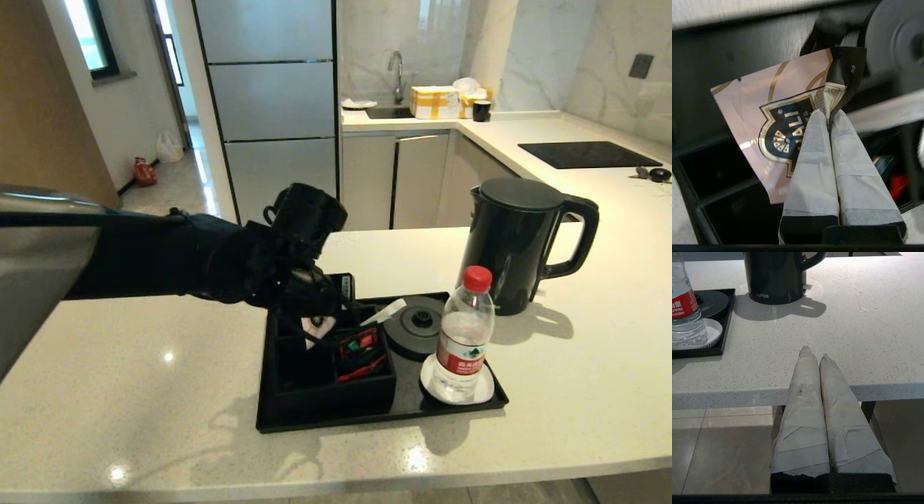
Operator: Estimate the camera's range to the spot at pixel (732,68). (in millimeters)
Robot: About 237 millimeters.
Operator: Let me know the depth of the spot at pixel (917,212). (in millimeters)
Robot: The depth is 273 millimeters.
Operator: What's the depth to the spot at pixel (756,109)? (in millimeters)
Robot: I'd say 149 millimeters.
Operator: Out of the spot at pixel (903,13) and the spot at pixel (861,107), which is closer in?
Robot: Pretty sure it's the spot at pixel (861,107).
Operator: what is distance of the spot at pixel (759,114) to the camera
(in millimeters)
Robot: Maybe 149 millimeters.
